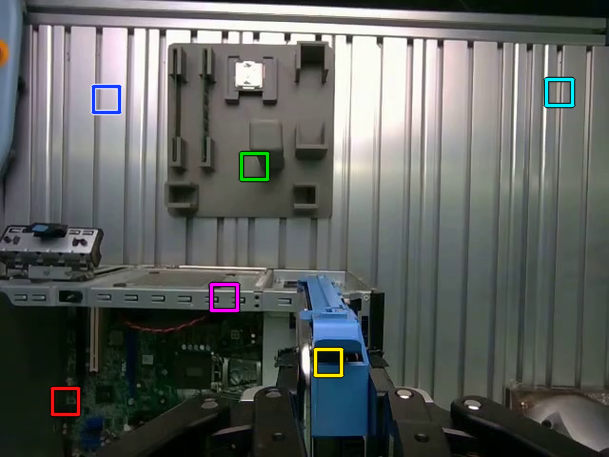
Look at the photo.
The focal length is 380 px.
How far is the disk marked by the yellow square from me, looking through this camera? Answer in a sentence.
It's roughly 13.6 cm from the lens.

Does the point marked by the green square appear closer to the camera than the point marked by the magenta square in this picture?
No.

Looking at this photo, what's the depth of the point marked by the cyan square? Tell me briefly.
49.2 cm, roughly.

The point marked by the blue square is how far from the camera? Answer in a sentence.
It's about 47.3 cm away.

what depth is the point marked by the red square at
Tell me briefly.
Roughly 45.6 cm.

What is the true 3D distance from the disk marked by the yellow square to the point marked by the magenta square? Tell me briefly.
About 18.7 cm, straight-line.

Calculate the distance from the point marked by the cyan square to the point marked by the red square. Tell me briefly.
Roughly 74.3 cm in a straight line.

